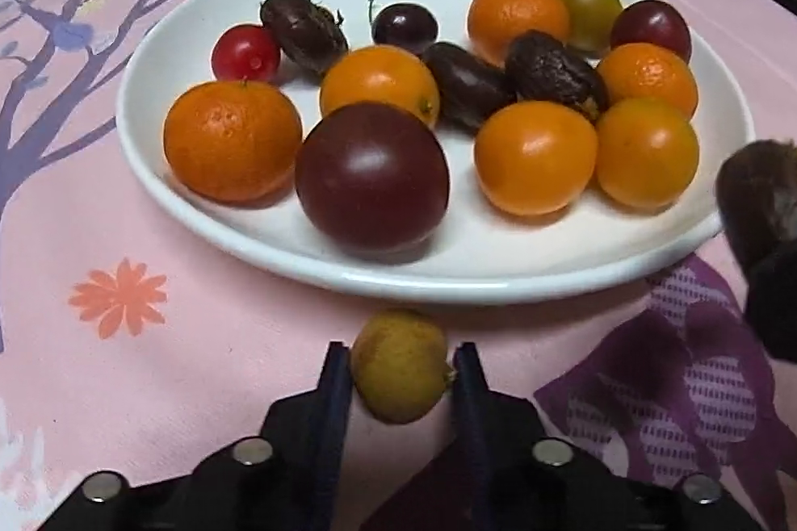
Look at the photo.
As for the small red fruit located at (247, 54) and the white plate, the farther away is the small red fruit.
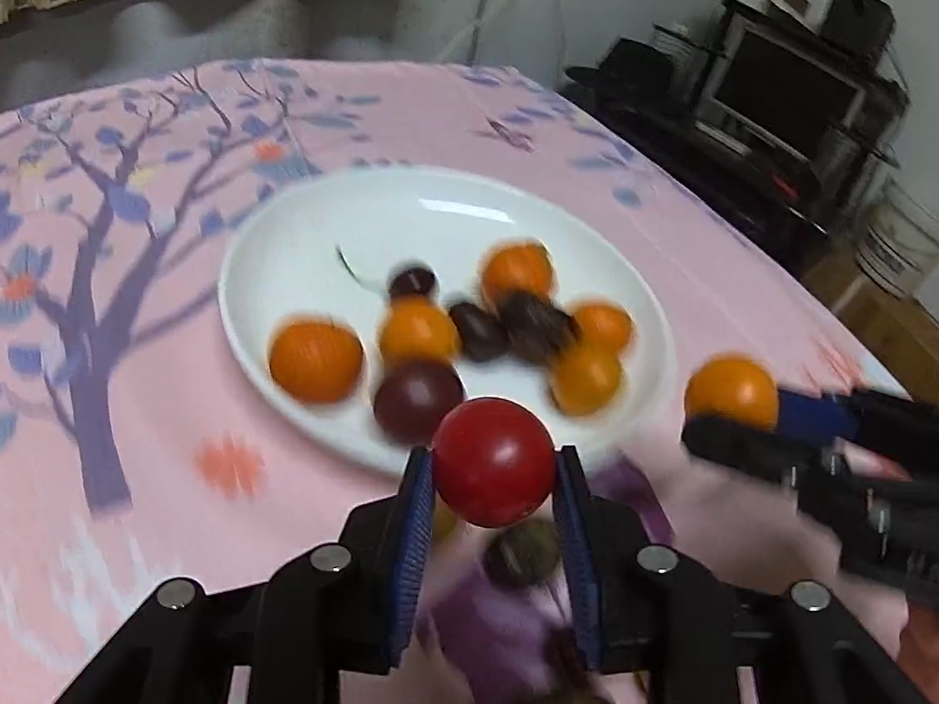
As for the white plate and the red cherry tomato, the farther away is the white plate.
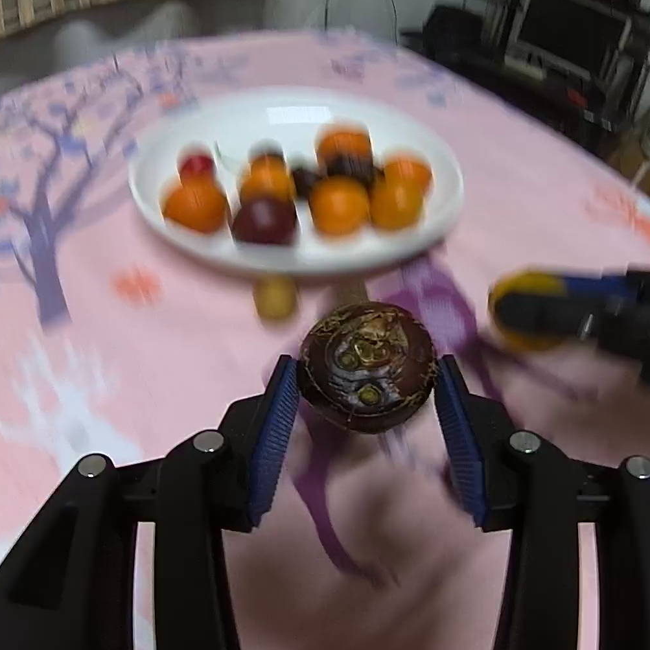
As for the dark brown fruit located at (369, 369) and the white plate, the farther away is the white plate.
